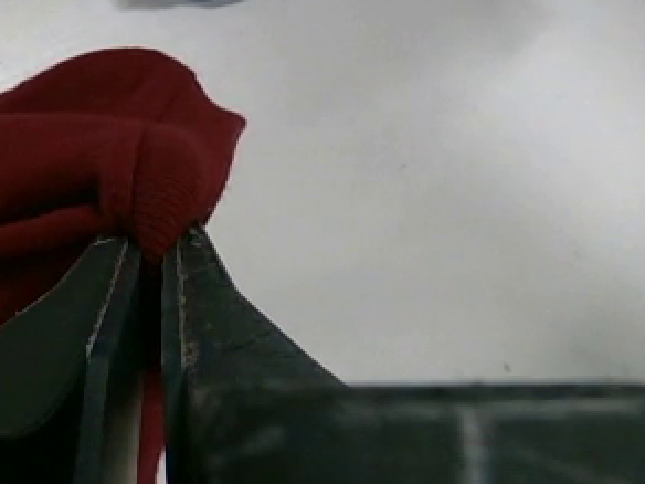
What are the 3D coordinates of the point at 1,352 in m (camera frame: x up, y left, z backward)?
(-0.011, 0.032, -0.085)

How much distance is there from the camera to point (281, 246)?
0.406 m

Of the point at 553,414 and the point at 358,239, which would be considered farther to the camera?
the point at 358,239

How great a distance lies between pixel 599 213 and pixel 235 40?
0.229 metres

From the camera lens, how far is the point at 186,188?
0.136 meters

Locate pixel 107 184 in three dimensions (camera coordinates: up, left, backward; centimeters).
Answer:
(0.9, 3.5, -13.8)

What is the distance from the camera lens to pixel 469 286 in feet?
1.476

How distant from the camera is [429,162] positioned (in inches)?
18.48

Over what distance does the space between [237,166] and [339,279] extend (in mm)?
71

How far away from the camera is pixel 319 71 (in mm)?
457

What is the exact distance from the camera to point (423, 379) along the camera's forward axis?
16.40 inches

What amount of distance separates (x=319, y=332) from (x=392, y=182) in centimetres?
9.6

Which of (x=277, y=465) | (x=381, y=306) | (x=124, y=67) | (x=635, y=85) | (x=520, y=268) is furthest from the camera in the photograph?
(x=635, y=85)

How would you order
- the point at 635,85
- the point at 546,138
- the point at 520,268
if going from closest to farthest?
1. the point at 520,268
2. the point at 546,138
3. the point at 635,85

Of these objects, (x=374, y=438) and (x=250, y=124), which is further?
(x=250, y=124)

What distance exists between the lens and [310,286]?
15.97 inches

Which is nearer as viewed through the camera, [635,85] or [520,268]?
[520,268]

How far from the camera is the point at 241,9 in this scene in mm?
449

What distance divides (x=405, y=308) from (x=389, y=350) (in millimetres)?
24

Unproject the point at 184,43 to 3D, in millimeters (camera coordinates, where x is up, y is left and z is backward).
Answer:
(100, 69, -423)

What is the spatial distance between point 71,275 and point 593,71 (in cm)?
50.6

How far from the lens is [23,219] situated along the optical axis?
14.9 cm

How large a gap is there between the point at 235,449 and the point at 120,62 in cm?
17.8
